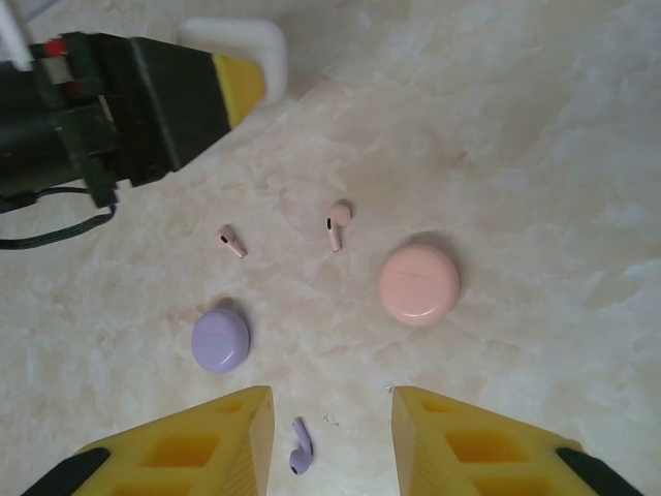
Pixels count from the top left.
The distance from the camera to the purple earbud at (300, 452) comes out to 27.6 centimeters.
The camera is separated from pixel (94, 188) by 16.9 centimeters.
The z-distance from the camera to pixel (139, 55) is 17.3 centimeters.
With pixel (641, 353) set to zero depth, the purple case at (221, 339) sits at 9.8 centimeters.
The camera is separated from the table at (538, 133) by 24.2 centimeters.
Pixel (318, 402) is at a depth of 28.1 centimeters.
